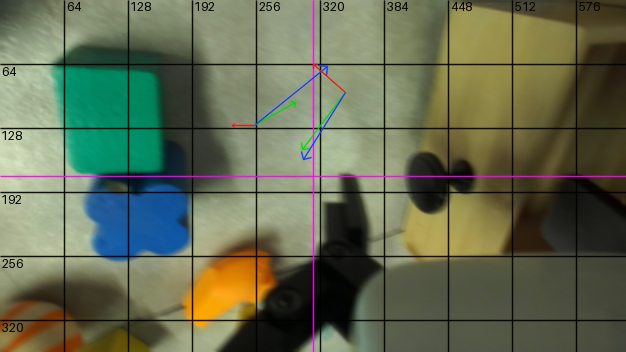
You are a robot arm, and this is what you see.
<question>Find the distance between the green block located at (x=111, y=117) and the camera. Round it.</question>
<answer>12cm</answer>
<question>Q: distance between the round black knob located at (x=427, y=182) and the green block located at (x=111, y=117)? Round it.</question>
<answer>14cm</answer>
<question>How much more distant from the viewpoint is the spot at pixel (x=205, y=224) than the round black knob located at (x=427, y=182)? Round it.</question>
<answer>3cm</answer>
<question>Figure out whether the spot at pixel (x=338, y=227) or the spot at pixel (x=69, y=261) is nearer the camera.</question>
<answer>The spot at pixel (x=338, y=227)</answer>
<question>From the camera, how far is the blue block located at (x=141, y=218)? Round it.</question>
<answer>14cm</answer>
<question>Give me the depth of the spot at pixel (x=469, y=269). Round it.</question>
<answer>8cm</answer>
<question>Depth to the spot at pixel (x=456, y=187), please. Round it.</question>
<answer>18cm</answer>
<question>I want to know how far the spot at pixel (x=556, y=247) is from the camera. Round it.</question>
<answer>15cm</answer>
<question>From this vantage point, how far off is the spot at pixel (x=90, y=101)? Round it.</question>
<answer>12cm</answer>
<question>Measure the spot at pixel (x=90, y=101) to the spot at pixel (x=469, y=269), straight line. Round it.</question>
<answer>13cm</answer>
